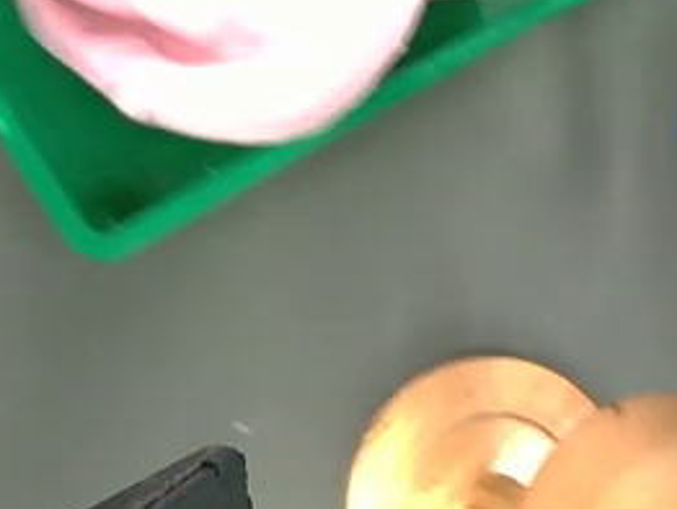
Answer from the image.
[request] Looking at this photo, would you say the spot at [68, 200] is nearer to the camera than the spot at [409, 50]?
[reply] yes
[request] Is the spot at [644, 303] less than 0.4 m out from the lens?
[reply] no
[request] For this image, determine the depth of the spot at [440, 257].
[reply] Somewhere near 0.551 m.
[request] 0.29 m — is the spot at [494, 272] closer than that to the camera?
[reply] no
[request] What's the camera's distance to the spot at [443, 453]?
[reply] Somewhere near 0.512 m.
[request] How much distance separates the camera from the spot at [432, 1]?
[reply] Around 0.561 m.
